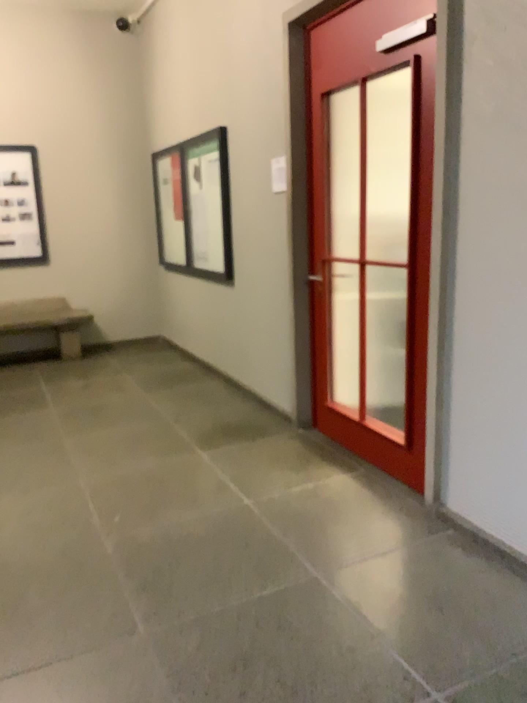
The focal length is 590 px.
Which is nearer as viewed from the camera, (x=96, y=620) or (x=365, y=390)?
(x=96, y=620)

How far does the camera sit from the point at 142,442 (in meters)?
3.71

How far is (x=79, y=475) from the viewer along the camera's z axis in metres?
3.27

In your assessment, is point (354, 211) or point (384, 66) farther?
point (354, 211)

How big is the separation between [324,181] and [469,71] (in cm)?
125

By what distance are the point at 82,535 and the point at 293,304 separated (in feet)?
6.12

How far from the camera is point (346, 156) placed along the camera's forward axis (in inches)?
122

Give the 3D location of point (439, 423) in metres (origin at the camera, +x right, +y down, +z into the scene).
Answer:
(0.78, 0.35, 2.58)

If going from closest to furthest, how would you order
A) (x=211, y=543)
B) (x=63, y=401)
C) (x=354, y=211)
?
(x=211, y=543), (x=354, y=211), (x=63, y=401)

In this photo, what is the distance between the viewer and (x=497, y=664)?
1812mm

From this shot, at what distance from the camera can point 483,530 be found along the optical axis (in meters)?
2.40

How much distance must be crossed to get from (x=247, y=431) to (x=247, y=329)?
2.94 ft

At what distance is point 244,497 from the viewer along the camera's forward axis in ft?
9.69

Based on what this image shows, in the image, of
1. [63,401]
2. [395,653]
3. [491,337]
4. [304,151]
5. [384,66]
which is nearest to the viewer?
[395,653]

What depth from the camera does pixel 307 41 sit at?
3.33m

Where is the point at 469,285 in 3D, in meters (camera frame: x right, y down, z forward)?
(0.82, -0.23, 2.34)

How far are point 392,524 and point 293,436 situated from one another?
1.18 meters

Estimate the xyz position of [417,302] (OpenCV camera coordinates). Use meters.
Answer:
(0.67, -0.18, 2.53)

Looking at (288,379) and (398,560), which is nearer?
(398,560)

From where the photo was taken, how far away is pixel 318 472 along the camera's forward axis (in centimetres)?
320

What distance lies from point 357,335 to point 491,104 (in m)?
1.31

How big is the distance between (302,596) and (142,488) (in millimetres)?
1200

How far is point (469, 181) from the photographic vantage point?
2.26 metres
